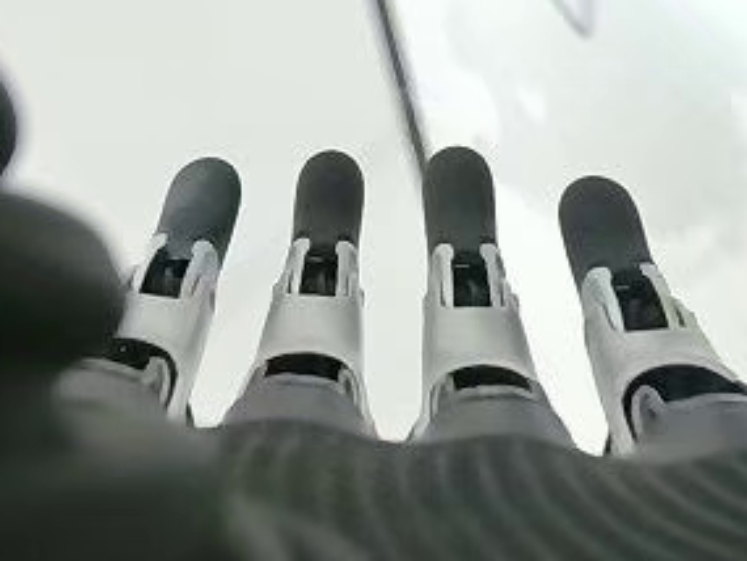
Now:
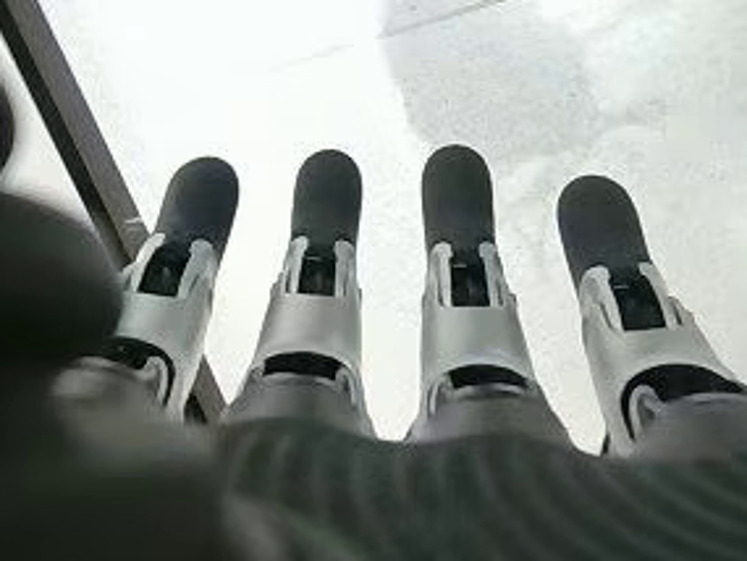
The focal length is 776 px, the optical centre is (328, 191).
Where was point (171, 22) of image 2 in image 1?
out of view
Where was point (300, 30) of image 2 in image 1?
out of view
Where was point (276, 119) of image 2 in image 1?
out of view
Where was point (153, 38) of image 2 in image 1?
out of view
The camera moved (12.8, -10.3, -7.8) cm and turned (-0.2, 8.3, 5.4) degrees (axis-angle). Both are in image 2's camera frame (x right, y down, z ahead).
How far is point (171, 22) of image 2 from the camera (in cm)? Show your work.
In image 1: out of view, so can't triangulate
Depth ≈ 60.0 cm
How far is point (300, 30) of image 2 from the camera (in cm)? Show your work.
In image 1: out of view, so can't triangulate
Depth ≈ 58.3 cm
